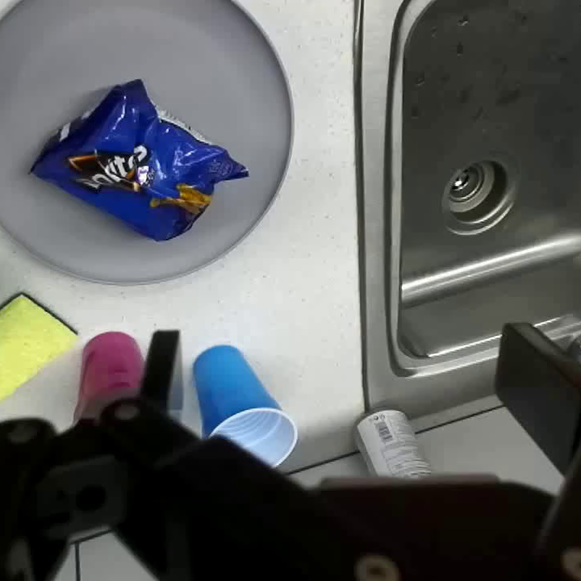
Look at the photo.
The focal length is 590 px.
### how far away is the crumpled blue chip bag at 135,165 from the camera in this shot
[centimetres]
44.1 cm

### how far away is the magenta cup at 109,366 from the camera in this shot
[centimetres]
53.4 cm

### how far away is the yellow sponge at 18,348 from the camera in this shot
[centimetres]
54.7 cm

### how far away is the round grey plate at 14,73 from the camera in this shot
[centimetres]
43.7 cm

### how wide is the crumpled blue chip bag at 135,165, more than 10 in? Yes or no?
no

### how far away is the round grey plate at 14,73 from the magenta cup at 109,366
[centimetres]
25.6 cm

